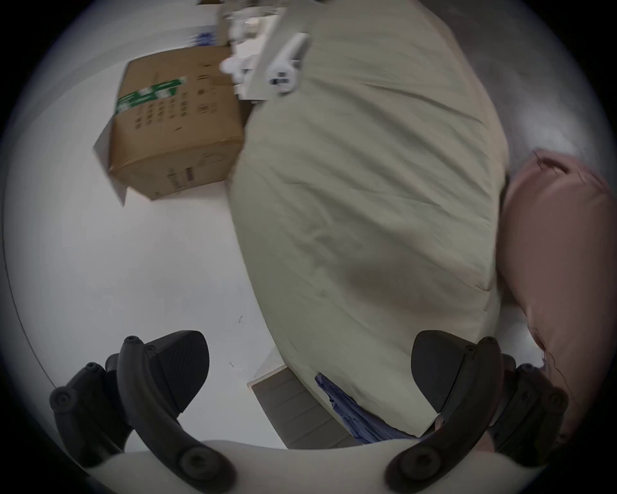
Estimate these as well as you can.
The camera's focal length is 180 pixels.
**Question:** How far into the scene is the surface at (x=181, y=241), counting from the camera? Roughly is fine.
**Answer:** That's 95 centimeters.

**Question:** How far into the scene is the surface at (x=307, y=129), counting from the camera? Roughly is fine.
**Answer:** That's 28 centimeters.

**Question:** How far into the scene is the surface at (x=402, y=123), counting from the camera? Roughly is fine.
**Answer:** That's 15 centimeters.

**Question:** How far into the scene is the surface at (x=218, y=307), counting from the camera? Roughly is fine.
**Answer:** That's 109 centimeters.

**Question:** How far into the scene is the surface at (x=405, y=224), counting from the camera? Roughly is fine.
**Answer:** That's 19 centimeters.

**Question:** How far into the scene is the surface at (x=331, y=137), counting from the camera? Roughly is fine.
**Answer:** That's 24 centimeters.

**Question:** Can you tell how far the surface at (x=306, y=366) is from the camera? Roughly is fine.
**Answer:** Around 79 centimeters.

